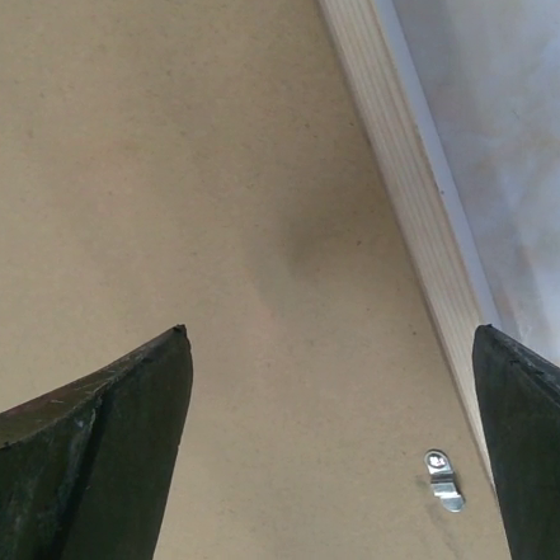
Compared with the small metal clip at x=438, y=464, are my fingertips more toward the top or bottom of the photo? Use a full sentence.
The fingertips are nearer the top of the photo than the small metal clip at x=438, y=464.
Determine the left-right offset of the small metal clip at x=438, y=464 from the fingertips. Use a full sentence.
The left-right offset of the small metal clip at x=438, y=464 with respect to the end effector is 1.5 in to the right.
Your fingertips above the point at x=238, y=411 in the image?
Yes.
